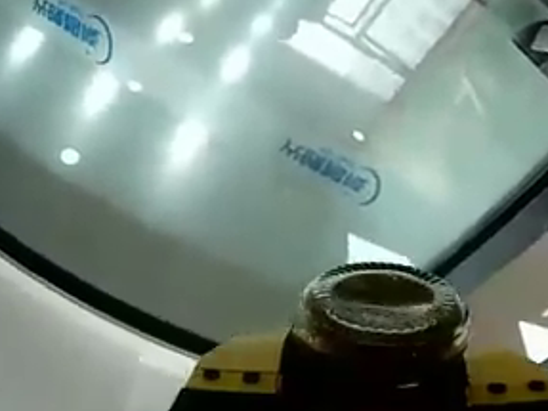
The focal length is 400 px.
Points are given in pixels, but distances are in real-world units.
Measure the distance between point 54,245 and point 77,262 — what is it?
0.102 m

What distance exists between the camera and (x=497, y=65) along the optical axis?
634 millimetres

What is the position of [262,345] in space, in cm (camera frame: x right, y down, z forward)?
(-0.4, 3.6, 9.9)

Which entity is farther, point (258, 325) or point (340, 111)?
point (258, 325)

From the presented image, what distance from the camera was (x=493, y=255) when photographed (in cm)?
89.6

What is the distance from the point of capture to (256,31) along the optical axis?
0.684 m

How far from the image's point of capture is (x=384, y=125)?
2.504ft

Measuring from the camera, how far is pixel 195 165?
91.5 cm

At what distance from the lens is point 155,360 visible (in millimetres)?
1483

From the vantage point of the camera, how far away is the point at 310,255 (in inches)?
41.26

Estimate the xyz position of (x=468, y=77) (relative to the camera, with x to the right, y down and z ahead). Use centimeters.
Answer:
(36.0, -23.7, 66.1)

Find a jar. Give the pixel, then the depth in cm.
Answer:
[375, 364], 8.0 cm

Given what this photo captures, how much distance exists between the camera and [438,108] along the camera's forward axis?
0.716 m

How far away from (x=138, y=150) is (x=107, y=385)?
1.023 m

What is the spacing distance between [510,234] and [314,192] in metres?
0.484

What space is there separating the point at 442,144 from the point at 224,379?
787 mm

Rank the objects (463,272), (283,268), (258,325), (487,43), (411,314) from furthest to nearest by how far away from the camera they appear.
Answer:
(258,325) → (283,268) → (463,272) → (487,43) → (411,314)

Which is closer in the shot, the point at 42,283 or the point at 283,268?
the point at 283,268
